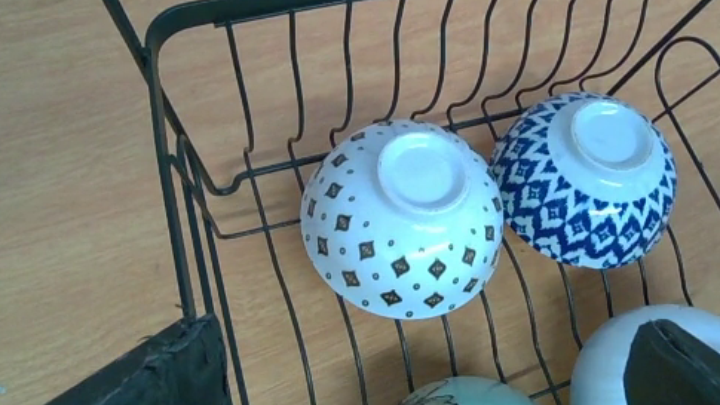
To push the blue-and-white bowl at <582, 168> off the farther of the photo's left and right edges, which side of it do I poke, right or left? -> right
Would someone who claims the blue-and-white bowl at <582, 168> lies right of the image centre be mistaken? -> no
